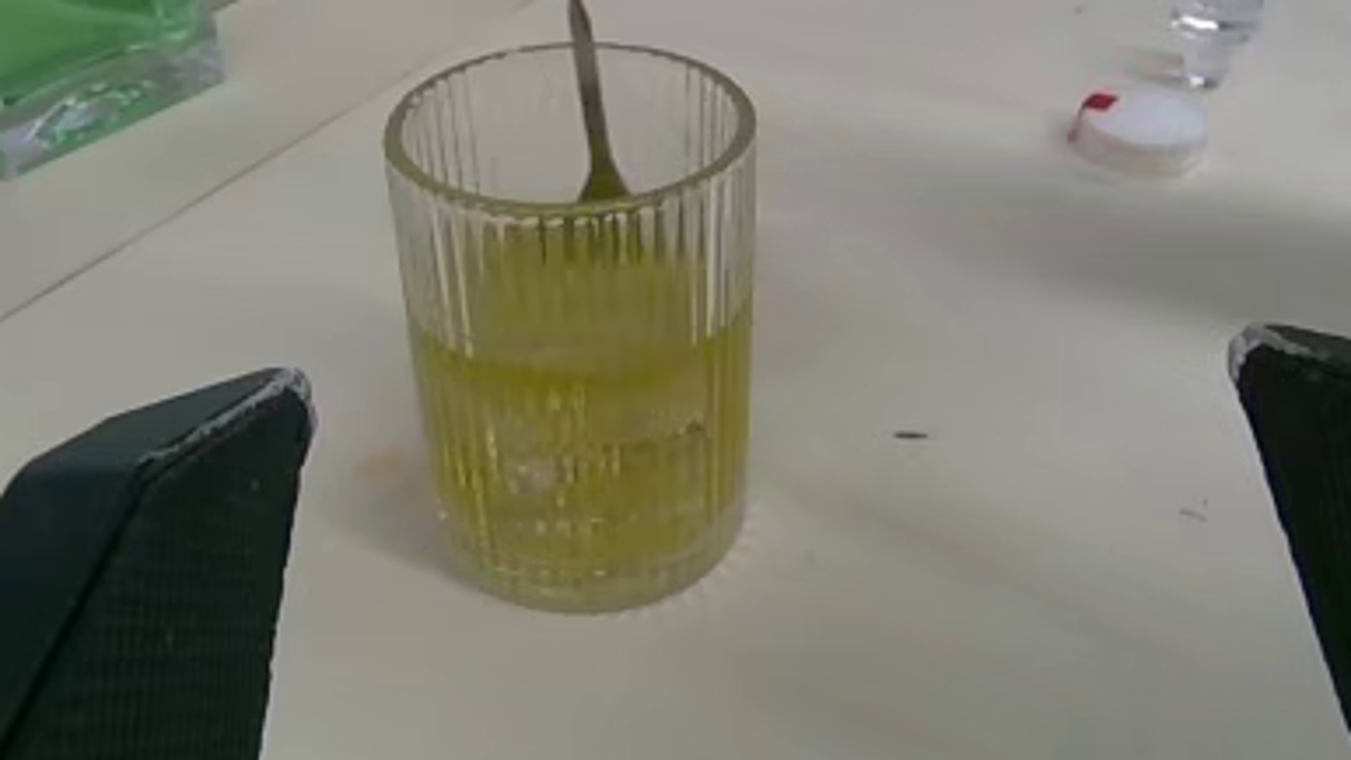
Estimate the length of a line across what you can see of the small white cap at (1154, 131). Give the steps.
Actual span ≈ 3.9 cm
Edges: (1072, 131), (1205, 131)
Apparent span = 1205 − 1072 = 133 px
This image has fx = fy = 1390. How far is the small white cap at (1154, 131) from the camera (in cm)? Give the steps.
Depth = focal length × actual span ÷ apparent span = 1390 × 3.9 ÷ 133 = 40.8 cm
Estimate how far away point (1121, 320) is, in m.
0.35
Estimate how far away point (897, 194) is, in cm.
40.4
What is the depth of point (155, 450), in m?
0.08
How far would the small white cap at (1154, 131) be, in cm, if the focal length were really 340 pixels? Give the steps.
Depth = focal length × actual span ÷ apparent span = 340 × 3.9 ÷ 133 = 10.0 cm
